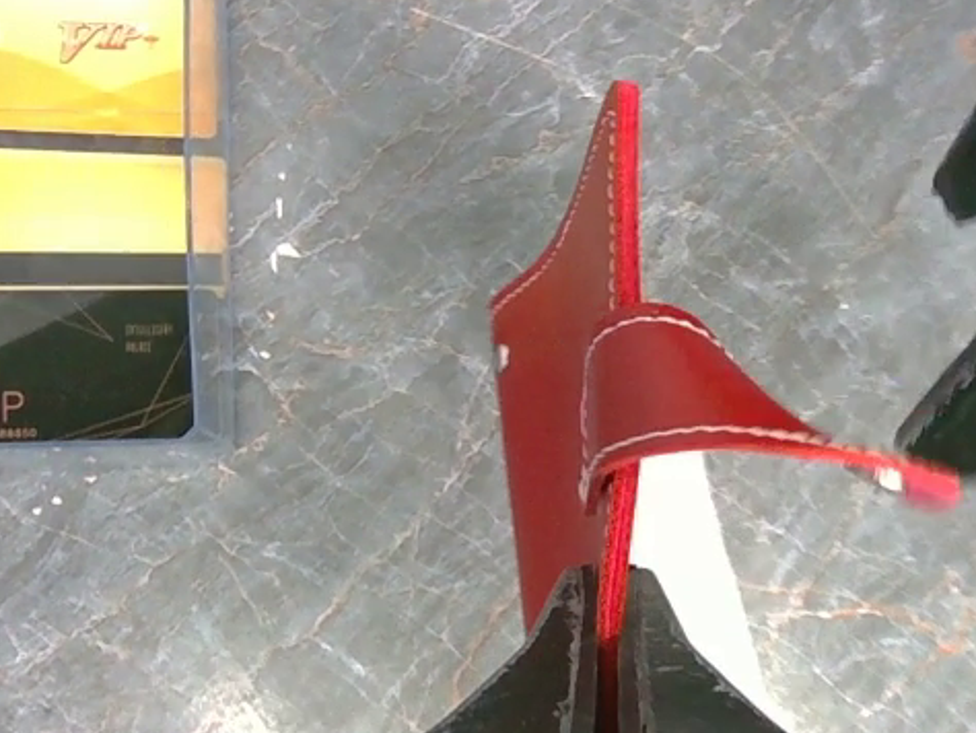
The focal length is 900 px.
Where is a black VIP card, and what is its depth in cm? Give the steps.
Pixel: (60, 361)
Endpoints: (64, 291), (64, 439)
Size in the image = 439 − 291 = 148 px
Real size ≈ 5.1 cm
Distance from the camera = focal length × real size ÷ size in the image = 900 × 5.1 ÷ 148 = 31.0 cm
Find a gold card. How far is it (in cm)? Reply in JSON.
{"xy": [66, 48], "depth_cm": 31.8}
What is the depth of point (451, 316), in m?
0.360
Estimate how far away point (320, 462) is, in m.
0.343
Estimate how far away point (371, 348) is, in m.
0.351
